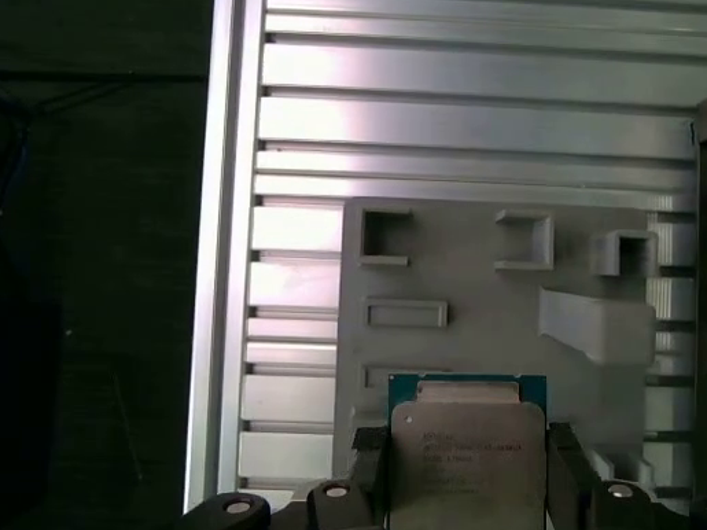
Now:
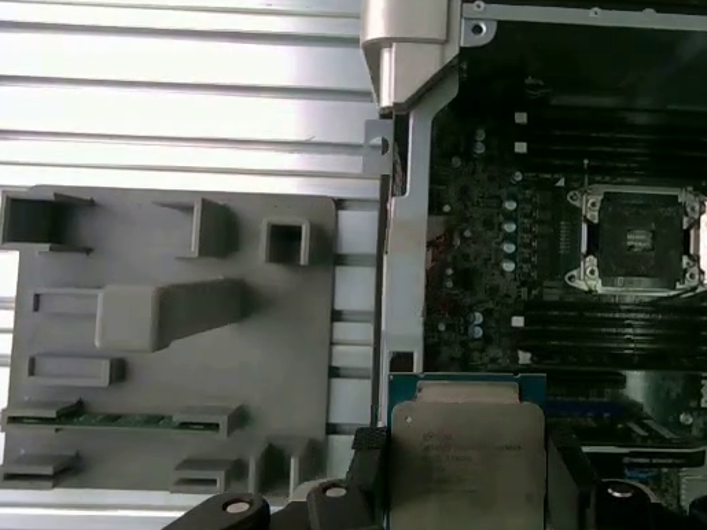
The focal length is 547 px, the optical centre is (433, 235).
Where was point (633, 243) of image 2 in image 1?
out of view
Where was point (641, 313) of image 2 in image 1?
out of view
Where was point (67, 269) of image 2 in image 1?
[391, 281]
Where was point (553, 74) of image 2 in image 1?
out of view
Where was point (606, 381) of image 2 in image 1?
out of view
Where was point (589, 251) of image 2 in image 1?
out of view
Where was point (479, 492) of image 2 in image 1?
moved
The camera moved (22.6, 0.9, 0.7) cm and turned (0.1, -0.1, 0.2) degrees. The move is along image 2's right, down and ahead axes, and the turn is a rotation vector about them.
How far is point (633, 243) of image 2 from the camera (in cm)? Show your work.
In image 1: out of view, so can't triangulate
Estimated depth ≈ 37.4 cm
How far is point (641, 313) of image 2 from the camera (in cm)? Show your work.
In image 1: out of view, so can't triangulate
Estimated depth ≈ 37.3 cm
